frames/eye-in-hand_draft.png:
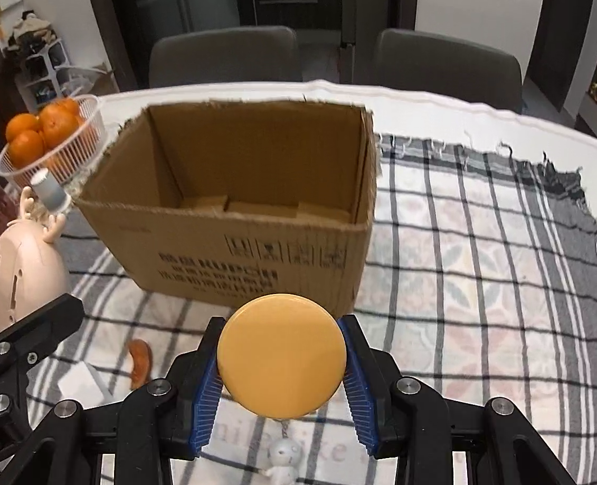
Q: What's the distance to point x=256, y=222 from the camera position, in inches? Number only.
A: 7.7
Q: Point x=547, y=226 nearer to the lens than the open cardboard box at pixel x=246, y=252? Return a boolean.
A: False
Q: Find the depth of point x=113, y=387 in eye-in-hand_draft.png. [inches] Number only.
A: 10.5
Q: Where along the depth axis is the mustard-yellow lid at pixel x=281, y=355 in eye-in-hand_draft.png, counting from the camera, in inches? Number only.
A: 3.6
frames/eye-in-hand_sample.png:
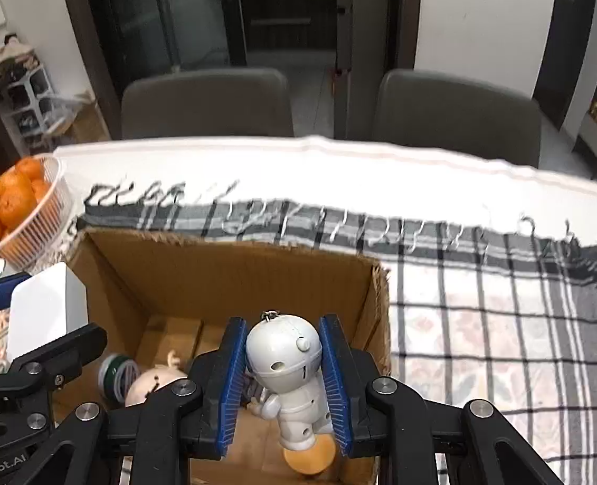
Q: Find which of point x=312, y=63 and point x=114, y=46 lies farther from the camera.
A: point x=312, y=63
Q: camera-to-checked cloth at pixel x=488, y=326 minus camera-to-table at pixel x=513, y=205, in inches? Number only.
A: -4.9
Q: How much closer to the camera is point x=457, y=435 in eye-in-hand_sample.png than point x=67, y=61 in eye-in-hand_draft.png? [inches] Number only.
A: 49.2
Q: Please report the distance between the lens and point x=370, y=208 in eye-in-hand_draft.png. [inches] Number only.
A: 7.8
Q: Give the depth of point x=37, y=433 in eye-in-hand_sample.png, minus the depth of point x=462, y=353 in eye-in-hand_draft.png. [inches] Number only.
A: -8.6
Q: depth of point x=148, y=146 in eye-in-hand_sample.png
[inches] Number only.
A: 22.8
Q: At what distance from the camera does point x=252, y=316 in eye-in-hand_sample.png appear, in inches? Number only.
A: 11.4
